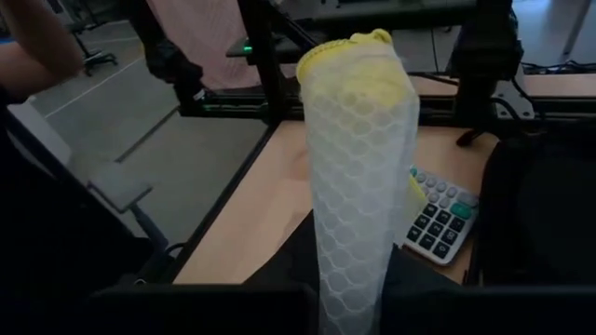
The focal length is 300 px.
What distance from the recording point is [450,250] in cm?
34.6

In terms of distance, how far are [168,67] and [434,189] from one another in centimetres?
57.1

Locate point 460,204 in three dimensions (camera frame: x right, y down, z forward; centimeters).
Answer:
(20.6, 4.5, 38.4)

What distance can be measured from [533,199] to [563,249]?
0.194 feet

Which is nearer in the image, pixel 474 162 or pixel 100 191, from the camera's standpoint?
pixel 474 162

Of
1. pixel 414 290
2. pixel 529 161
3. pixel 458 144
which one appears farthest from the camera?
pixel 458 144

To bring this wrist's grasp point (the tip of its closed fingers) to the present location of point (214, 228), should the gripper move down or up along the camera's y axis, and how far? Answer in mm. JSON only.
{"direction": "down", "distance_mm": 70}

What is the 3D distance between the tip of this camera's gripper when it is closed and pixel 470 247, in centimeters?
31.8

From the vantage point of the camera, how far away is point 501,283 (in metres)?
0.30

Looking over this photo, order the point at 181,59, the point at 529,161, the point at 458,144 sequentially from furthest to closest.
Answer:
the point at 181,59
the point at 458,144
the point at 529,161

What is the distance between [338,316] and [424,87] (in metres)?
0.62

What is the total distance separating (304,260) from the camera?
0.07 m

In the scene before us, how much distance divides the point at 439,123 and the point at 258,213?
34.4 cm

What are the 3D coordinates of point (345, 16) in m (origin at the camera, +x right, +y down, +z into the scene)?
(0.122, -0.397, 0.783)

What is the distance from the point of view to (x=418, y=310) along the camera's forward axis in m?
0.04

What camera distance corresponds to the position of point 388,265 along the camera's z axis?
64 millimetres

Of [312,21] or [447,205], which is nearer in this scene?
[447,205]

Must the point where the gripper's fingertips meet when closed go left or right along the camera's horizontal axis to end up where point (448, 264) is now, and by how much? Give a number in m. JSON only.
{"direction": "right", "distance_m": 0.159}

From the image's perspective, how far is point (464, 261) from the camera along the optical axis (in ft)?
1.12

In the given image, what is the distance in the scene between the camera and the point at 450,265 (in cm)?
34.2

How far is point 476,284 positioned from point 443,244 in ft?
0.17

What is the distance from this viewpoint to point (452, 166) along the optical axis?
17.73 inches

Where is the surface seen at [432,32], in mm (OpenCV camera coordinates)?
(331, -339, 744)

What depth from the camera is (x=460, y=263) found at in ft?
1.12

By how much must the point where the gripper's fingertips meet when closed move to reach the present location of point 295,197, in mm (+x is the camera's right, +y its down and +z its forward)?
(-15, 26, 359)

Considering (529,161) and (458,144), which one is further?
(458,144)

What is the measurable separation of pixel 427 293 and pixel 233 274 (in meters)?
0.38
